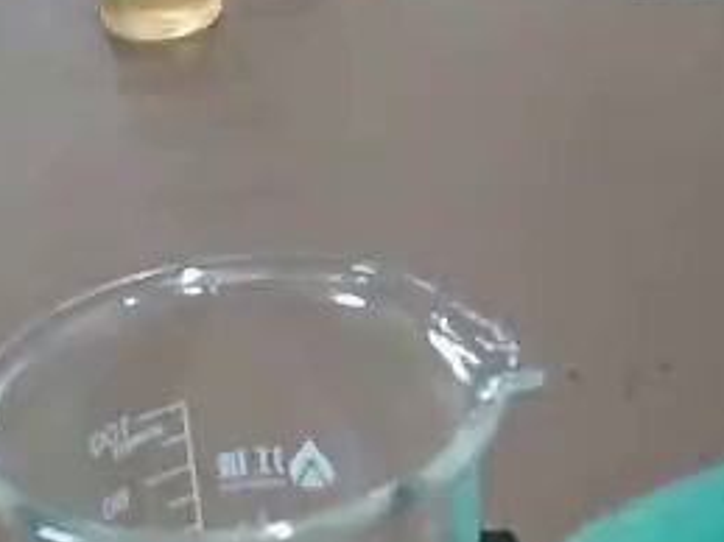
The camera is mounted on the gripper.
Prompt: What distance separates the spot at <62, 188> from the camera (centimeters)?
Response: Estimated at 46.4 centimeters.

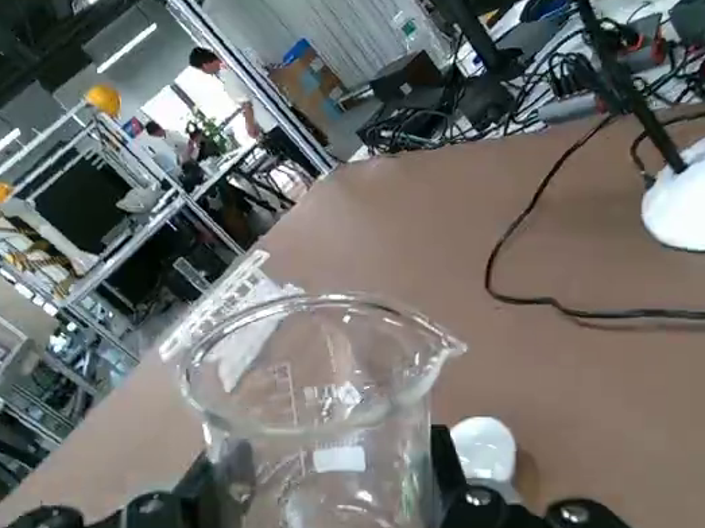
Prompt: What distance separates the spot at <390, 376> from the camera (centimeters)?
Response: Estimated at 14.7 centimeters.

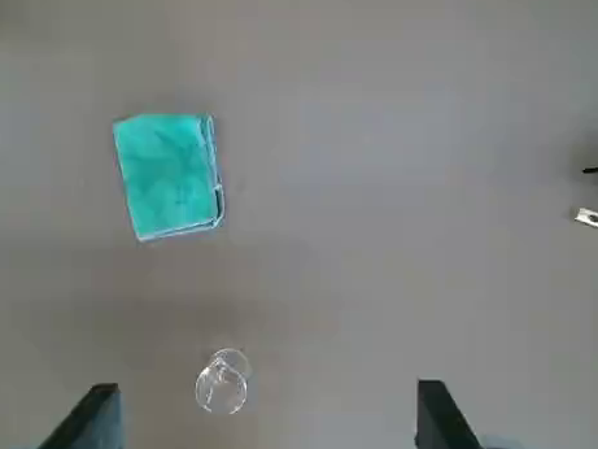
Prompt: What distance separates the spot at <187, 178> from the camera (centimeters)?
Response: Estimated at 61.8 centimeters.

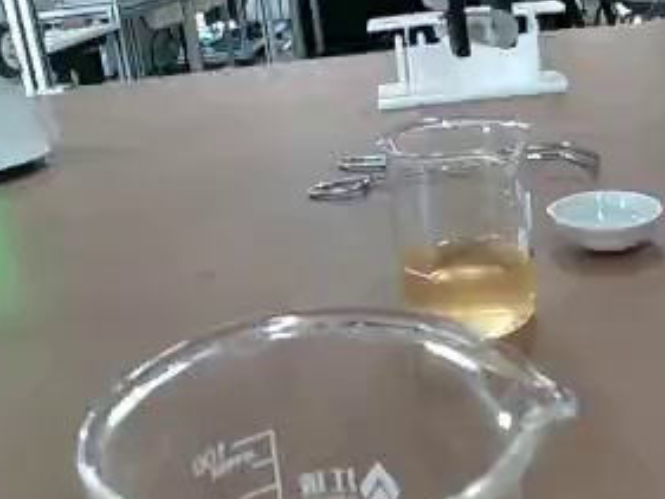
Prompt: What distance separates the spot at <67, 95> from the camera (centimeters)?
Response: Estimated at 148.8 centimeters.

